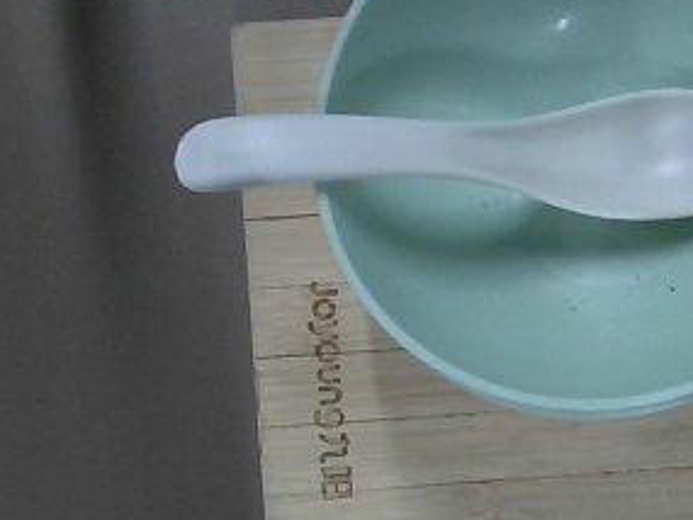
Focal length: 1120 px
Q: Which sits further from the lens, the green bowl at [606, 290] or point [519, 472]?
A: Point [519, 472]
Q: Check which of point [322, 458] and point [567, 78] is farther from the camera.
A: Point [322, 458]
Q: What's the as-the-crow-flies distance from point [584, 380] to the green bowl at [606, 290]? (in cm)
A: 4.6 cm
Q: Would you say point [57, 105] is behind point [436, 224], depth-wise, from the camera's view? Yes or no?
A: Yes
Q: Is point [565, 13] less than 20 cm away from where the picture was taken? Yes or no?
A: No
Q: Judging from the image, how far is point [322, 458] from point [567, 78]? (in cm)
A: 14.1 cm
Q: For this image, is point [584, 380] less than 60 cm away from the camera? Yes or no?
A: Yes
